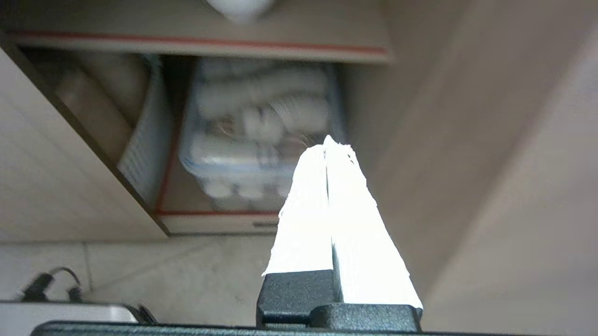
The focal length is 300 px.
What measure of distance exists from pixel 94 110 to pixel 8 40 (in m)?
0.25

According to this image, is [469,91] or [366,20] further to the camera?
[366,20]

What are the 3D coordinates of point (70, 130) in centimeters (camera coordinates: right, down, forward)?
(-26.7, -4.5, 34.3)

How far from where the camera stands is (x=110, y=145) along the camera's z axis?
0.53m

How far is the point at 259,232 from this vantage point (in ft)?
2.52

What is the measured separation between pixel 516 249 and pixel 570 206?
0.06 m

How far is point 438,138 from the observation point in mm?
308

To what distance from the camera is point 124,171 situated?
1.777 ft

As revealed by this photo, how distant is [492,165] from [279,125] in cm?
41.4

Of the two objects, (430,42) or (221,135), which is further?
(221,135)

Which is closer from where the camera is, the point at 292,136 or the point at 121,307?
the point at 121,307

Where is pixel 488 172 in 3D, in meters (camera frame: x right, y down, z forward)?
(0.153, 0.003, 0.243)

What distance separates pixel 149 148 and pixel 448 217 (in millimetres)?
597

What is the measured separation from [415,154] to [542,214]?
0.16 metres

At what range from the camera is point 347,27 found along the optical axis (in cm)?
42.8

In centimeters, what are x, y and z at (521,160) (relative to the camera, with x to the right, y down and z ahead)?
(15.8, -0.7, 21.4)

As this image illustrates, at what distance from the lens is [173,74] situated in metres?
0.82

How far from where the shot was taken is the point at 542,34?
19.0 cm

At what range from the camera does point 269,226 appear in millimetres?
689

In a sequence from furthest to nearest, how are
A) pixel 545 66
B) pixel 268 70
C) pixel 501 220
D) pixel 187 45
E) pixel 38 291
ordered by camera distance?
pixel 268 70 > pixel 38 291 > pixel 187 45 > pixel 501 220 > pixel 545 66

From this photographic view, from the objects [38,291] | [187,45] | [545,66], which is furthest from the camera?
[38,291]

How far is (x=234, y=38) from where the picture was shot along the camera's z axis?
0.40 metres

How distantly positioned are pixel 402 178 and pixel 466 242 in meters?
0.13
